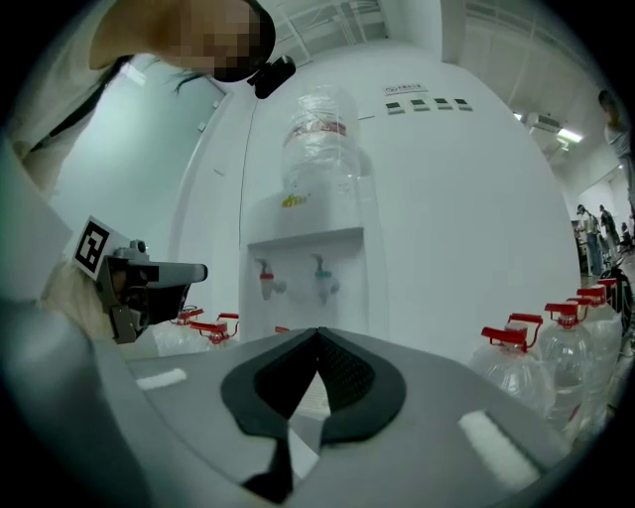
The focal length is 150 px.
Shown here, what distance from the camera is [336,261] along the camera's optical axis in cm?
26.7

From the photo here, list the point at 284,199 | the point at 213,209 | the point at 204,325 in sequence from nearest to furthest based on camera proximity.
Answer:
the point at 284,199, the point at 204,325, the point at 213,209

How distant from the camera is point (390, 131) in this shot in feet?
1.803

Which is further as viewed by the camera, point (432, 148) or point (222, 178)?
point (222, 178)

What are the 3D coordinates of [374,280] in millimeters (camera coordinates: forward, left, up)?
(213, -86, -44)

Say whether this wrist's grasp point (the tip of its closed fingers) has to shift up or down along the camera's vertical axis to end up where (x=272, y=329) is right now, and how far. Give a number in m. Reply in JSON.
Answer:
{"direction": "down", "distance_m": 0.112}

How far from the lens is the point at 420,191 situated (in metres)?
0.469

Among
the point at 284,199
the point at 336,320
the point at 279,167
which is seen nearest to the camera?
the point at 336,320

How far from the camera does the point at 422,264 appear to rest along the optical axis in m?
0.426

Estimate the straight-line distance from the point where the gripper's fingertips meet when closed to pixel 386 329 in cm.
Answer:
15.2

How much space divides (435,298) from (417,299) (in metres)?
0.059

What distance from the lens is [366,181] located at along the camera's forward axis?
0.799 ft

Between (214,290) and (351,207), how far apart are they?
90.8 centimetres

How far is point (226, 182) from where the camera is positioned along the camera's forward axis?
3.094 feet

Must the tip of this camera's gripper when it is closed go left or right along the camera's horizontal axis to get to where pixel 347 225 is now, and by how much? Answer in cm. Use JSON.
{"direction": "right", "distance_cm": 5.7}

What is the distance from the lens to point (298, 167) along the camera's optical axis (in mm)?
365

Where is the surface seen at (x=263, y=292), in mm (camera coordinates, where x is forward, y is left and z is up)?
(256, 96, -74)

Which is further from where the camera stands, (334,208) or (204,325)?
(204,325)

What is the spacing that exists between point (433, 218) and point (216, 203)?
3.989 feet

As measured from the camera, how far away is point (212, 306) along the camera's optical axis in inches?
30.18

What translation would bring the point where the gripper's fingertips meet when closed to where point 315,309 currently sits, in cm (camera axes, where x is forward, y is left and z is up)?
(15.7, -0.4, -5.3)

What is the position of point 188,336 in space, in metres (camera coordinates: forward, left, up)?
(0.409, 0.477, -0.319)

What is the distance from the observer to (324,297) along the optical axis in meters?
0.261

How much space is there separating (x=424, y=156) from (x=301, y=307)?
713 millimetres

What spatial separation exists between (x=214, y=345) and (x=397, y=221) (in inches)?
29.72

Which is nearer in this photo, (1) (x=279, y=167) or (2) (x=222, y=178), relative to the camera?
(1) (x=279, y=167)

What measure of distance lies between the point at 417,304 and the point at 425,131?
737 millimetres
